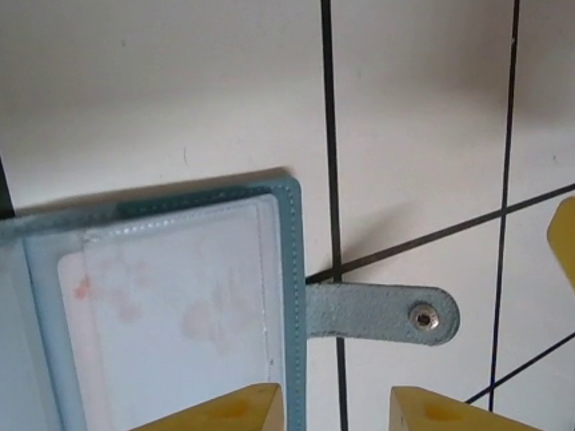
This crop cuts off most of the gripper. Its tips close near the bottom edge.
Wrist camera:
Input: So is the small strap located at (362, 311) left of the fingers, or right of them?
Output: Right
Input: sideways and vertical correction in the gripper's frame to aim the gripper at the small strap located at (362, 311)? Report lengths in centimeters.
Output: Right: 1.0 cm / down: 4.2 cm
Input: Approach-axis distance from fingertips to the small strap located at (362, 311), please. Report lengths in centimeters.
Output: ~8.6 cm
